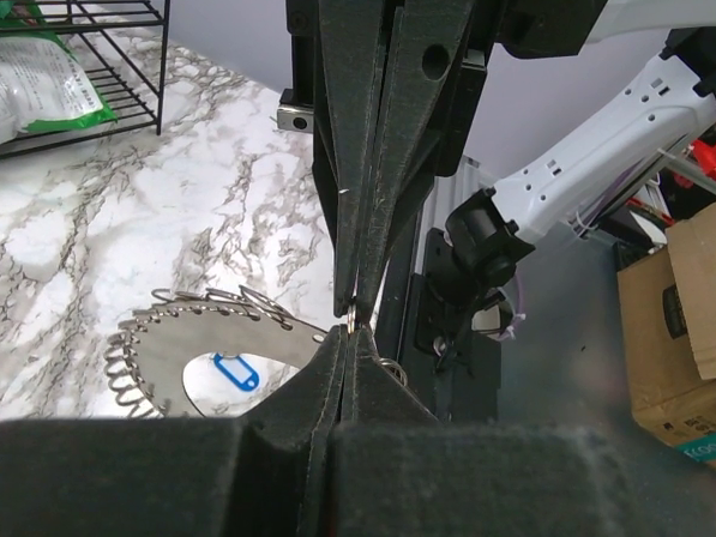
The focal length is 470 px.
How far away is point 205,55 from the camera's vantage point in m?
0.738

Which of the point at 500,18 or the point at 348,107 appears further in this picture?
the point at 500,18

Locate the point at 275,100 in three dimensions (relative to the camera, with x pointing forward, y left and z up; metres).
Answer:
(0.696, 0.121, 0.247)

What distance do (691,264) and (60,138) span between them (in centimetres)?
76.1

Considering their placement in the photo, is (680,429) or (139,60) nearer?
(680,429)

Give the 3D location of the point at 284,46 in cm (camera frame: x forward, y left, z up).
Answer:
(70.5, 10.8, 33.1)

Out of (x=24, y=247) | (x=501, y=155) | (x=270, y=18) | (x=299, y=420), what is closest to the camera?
(x=299, y=420)

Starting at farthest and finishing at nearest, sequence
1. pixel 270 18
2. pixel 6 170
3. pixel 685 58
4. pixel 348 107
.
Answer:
pixel 270 18 → pixel 6 170 → pixel 685 58 → pixel 348 107

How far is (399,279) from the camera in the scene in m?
0.583

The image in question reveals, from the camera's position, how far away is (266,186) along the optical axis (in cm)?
58.6

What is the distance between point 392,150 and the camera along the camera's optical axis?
14.1 cm

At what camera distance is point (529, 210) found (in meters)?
0.456

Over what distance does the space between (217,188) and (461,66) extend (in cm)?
44.1

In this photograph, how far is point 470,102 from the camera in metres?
0.174

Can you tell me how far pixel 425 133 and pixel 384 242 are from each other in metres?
0.052

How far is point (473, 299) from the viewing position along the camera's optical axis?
0.551 meters

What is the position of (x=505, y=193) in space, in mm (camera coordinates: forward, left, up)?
(477, -151, 76)

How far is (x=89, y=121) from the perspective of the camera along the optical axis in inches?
17.98

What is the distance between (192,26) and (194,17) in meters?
0.016

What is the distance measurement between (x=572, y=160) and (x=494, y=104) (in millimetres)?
319

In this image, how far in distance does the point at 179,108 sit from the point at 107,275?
271mm

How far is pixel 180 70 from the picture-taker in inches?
25.77

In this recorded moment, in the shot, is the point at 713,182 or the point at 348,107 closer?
the point at 348,107
